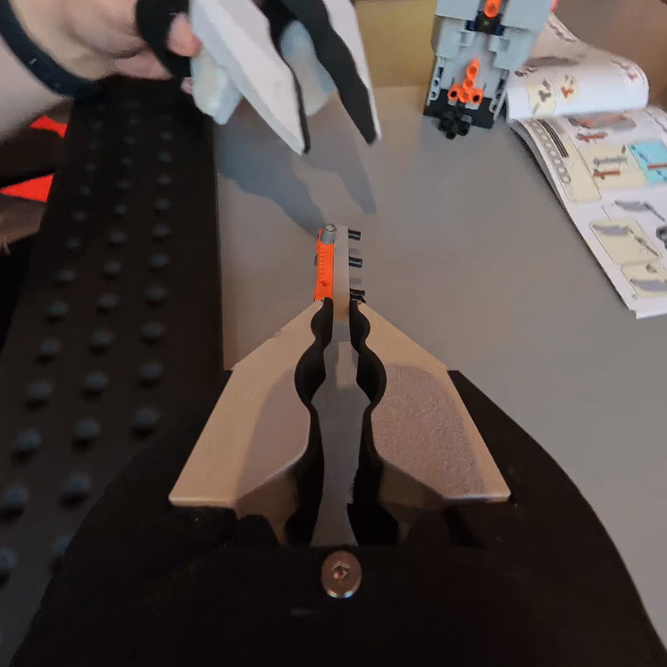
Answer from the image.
<question>Estimate the distance from the camera to point (478, 240). Use centimeters.</question>
<answer>22.0</answer>
<question>What's the camera depth reading for point (486, 417), in centimeters?</question>
<answer>7.9</answer>
<question>How far apart are the open instruction booklet seen at (645, 200) and point (243, 550) in real space, point to point, in centimeters?</question>
<answer>31.7</answer>
<question>Depth of the black studded strip seen at (92, 280) from the viewer, in centimeters?</question>
<answer>18.4</answer>
<question>Which is more close to camera, point (666, 490) or the open instruction booklet seen at (645, 200)?</question>
<answer>point (666, 490)</answer>
<question>Work out how far point (243, 550) is from the camera's viewpoint. Use centimeters.</question>
<answer>5.4</answer>
<question>Please determine how far apart point (666, 490) and the black studded strip seen at (92, 280) are. Use centimeters.</question>
<answer>29.5</answer>
